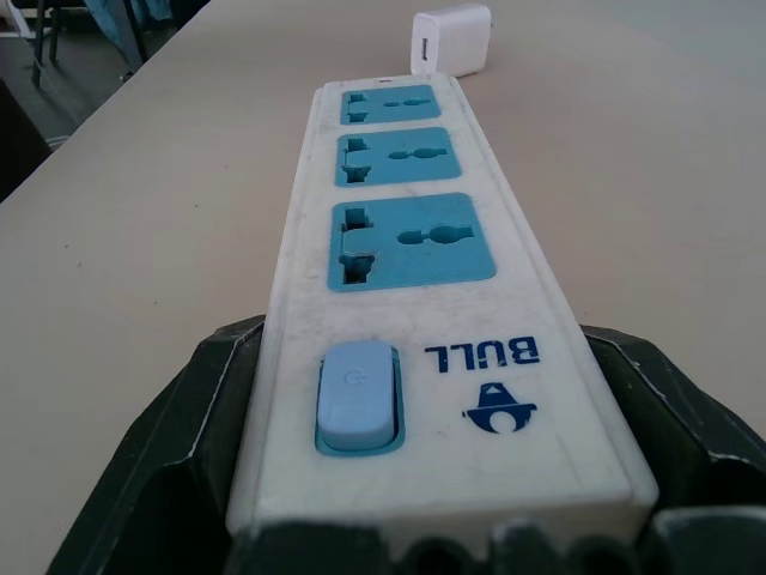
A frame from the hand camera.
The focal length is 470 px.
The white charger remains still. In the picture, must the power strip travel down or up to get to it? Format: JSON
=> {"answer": "up"}
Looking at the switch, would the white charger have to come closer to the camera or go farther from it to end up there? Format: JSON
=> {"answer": "closer"}
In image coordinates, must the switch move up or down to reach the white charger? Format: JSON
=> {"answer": "up"}
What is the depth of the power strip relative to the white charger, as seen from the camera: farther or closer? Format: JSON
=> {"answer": "closer"}
